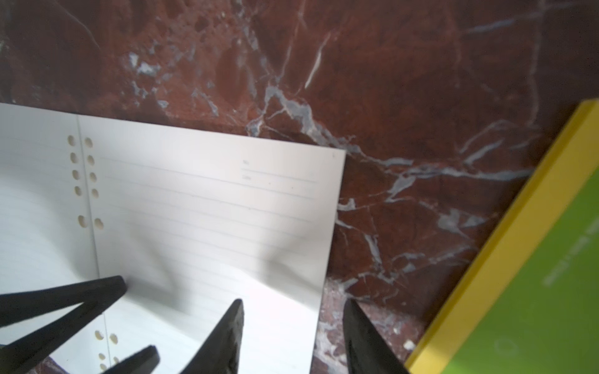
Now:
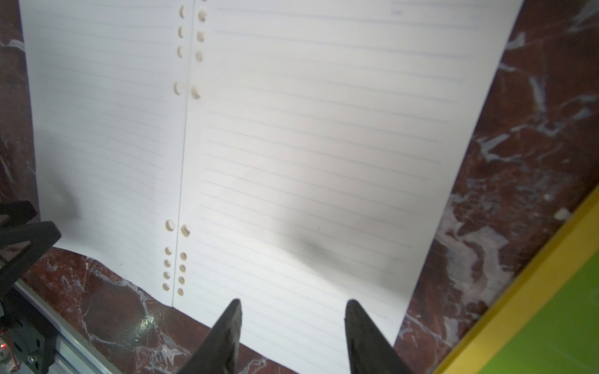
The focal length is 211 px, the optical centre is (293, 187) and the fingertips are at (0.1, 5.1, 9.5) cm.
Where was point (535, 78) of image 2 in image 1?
[368, 236]
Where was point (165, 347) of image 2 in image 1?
out of view
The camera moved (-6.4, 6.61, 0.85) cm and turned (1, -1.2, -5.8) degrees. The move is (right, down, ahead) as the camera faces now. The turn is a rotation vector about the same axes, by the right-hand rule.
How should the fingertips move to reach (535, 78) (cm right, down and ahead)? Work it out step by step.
In image 1: (368, 236)
Lens distortion: small
Corrected for the turn = (368, 236) rotated by (-1, 1.2, 5.8) degrees = (368, 248)
Shift in y = 248 − 78 = 170 px
Pixels from centre = 248 − 187 = 61 px
Depth = (focal length × move down − pixels from centre × move ahead) / shift = (211 × 6.61 − 61 × 0.85) / 170 = (1394.71 − 51.85) / 170 = 1342.86 / 170 = 7.9 cm
Right of the camera ≈ 9.1 cm
Down from the camera ≈ -3.8 cm
From the fingertips = (right, down, depth) − fingertips = (9.1, -3.8, 7.9) − (0.1, 5.1, 9.5) = (9.0, -8.9, -1.6) cm
Between the fingers? no
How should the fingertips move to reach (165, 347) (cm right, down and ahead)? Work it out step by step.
In image 1: out of view, so can't triangulate
Depth ≈ 18.0 cm
Right of the camera ≈ -11.0 cm
Down from the camera ≈ 12.8 cm
From the fingertips = (right, down, depth) − fingertips = (-11.0, 12.8, 18.0) − (0.1, 5.1, 9.5) = (-11.1, 7.7, 8.5) cm
Between the fingers? no
